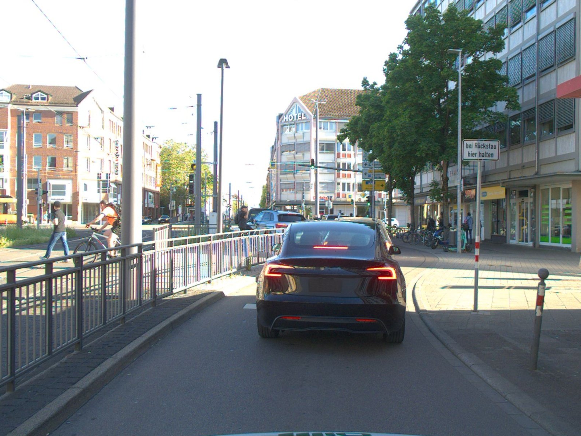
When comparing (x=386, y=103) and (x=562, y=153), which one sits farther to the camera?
(x=386, y=103)

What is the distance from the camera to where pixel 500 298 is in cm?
1087

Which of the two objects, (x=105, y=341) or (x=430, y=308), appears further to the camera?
(x=430, y=308)

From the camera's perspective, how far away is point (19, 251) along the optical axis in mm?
21836

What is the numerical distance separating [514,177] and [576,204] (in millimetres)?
7039

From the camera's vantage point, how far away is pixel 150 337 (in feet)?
22.3

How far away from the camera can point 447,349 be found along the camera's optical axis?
6.95 metres

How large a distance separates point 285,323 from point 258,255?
851 cm

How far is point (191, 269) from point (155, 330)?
3.38 metres

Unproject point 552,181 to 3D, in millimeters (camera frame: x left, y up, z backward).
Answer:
(-12526, 1641, -27895)

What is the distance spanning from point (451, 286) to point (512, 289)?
4.05 ft

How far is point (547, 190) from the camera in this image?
2915 centimetres

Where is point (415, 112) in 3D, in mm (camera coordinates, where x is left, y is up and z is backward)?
(-6008, 4856, -28200)

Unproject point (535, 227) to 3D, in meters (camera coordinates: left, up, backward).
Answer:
(-12.21, -0.48, -29.19)

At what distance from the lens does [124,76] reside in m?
9.65

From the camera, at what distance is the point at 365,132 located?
122ft

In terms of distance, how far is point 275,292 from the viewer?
6.82m

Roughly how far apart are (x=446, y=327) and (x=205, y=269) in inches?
196

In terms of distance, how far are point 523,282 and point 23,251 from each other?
55.5 feet

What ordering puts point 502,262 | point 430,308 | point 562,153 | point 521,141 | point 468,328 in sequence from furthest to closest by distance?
point 521,141
point 562,153
point 502,262
point 430,308
point 468,328

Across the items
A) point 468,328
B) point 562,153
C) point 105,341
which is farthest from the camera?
point 562,153

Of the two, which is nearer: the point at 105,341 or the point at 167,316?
the point at 105,341

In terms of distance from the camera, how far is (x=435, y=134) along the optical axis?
32394 mm
